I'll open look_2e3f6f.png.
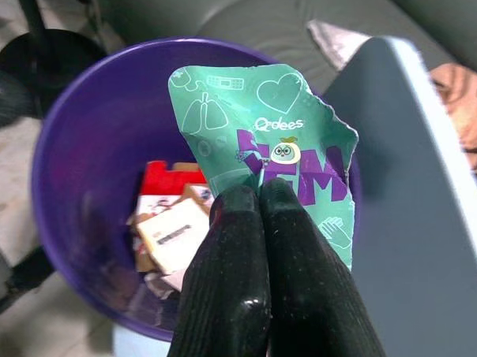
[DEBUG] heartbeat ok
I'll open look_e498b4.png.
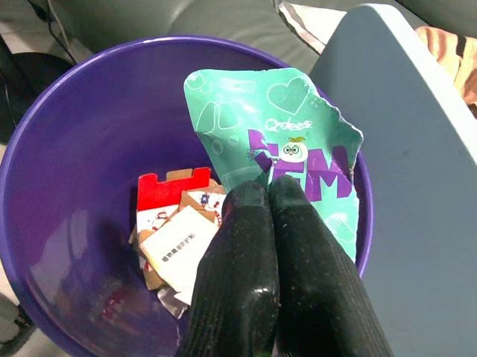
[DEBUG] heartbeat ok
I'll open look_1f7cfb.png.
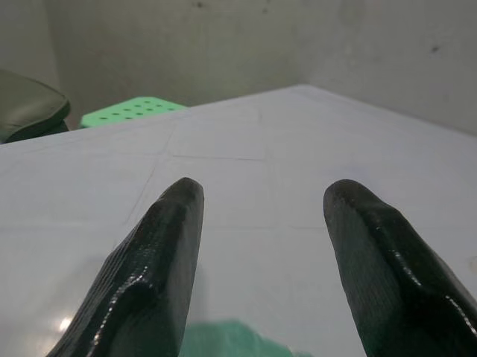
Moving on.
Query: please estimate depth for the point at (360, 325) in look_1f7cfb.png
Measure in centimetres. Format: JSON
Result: {"value_cm": 7}
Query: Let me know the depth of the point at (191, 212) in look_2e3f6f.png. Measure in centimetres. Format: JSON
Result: {"value_cm": 46}
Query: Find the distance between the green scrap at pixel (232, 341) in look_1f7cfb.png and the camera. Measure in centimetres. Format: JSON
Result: {"value_cm": 15}
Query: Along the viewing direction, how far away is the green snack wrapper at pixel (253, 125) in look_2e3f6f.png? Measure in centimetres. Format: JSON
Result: {"value_cm": 13}
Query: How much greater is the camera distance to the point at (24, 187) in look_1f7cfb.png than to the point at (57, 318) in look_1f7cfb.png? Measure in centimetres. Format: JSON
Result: {"value_cm": 8}
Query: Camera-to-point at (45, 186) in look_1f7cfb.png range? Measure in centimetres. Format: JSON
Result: {"value_cm": 23}
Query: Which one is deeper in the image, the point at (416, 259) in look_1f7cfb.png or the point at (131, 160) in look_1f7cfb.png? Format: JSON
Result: {"value": "point at (131, 160) in look_1f7cfb.png"}
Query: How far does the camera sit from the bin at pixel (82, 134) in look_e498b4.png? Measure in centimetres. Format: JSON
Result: {"value_cm": 28}
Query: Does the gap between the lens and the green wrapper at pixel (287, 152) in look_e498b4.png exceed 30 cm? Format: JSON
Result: {"value": false}
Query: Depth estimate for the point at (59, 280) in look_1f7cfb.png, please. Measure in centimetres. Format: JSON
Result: {"value_cm": 16}
